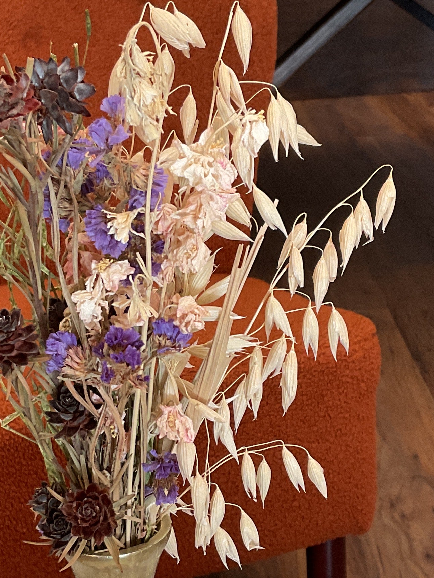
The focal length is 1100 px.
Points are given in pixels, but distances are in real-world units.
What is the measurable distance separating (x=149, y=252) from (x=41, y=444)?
127 millimetres

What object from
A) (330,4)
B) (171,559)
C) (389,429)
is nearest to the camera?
(171,559)

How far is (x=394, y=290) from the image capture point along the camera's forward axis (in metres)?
2.55

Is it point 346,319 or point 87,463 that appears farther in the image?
point 346,319

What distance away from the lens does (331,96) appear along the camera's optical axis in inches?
189

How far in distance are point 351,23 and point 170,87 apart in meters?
4.42

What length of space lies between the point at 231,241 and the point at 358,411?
1.39 ft

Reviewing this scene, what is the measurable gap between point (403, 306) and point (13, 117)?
82.8 inches

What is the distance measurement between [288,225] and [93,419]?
2.51 m

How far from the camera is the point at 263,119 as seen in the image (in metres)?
0.45

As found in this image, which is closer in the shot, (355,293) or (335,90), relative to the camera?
(355,293)

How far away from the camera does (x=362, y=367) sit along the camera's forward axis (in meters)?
1.13

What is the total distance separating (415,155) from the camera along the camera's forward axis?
3752 mm

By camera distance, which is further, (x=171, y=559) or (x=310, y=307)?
(x=171, y=559)

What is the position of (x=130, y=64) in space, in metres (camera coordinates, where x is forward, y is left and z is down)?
(0.44, 0.03, -0.09)

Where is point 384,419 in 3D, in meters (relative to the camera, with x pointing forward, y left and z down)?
(1.89, -0.29, 0.23)

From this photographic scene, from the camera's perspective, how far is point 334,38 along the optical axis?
4.76 metres

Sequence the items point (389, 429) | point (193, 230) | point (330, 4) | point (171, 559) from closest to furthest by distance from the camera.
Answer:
1. point (193, 230)
2. point (171, 559)
3. point (389, 429)
4. point (330, 4)

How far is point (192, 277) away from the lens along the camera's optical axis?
1.58ft

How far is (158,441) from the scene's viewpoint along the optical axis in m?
0.50

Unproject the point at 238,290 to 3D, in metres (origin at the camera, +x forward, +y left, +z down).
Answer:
(0.49, -0.01, 0.00)

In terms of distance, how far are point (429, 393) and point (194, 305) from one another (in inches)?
63.4

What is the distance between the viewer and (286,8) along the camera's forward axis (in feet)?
14.9
